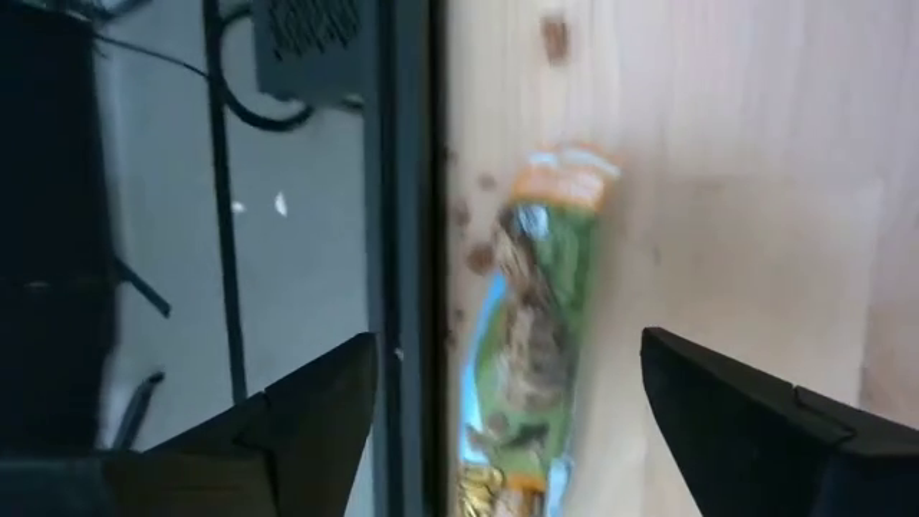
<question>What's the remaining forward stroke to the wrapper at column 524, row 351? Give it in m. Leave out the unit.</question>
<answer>0.006</answer>
